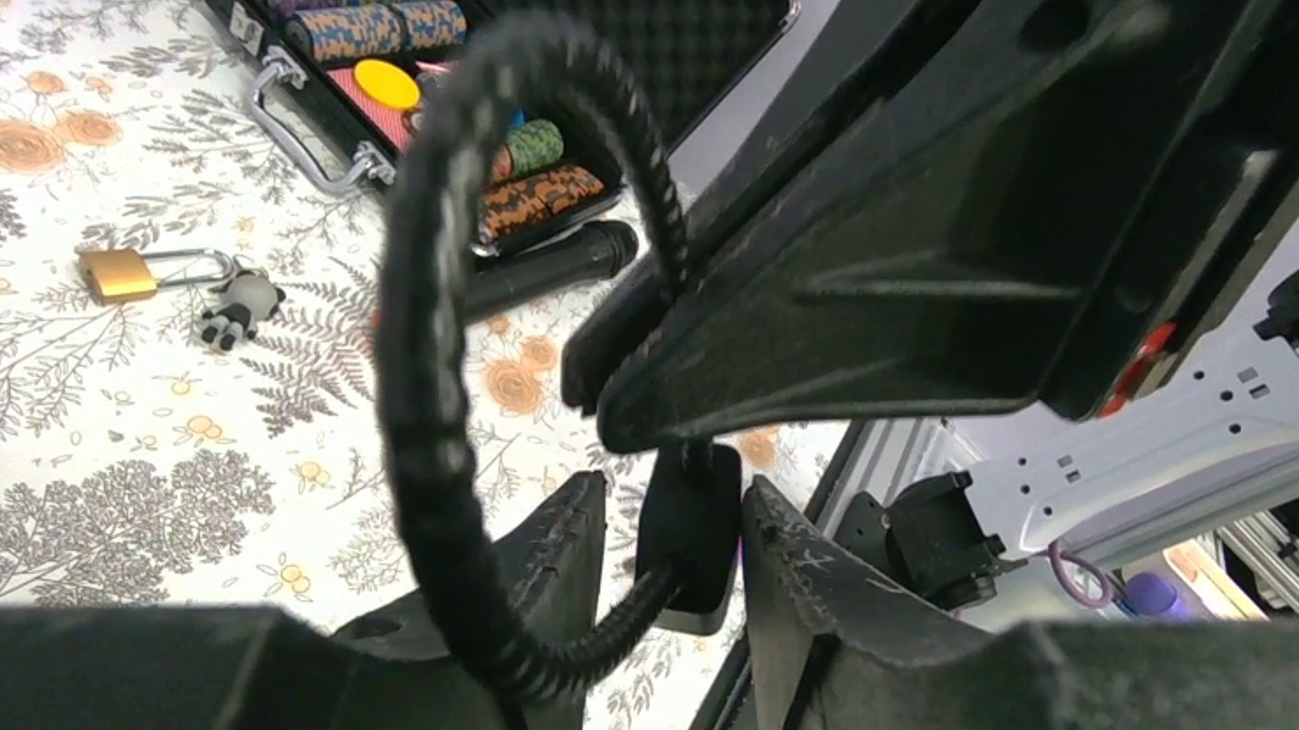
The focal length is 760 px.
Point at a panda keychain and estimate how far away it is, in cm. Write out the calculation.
Pixel: (250, 295)
Edge pixels: (204, 341), (268, 278)
Apparent span = sqrt((268 - 204)**2 + (341 - 278)**2) = 90 px
Actual span ~ 5.3 cm
Distance from the camera = focal length * actual span / apparent span = 760 * 5.3 / 90 = 44.8 cm
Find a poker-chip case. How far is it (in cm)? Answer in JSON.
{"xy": [694, 16], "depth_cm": 65.9}
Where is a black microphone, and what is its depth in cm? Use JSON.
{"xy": [595, 251], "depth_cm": 60.4}
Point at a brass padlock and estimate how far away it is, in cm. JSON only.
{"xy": [114, 269], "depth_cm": 40.9}
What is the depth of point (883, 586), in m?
0.089
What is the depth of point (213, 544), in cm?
37.4
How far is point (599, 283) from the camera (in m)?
0.647
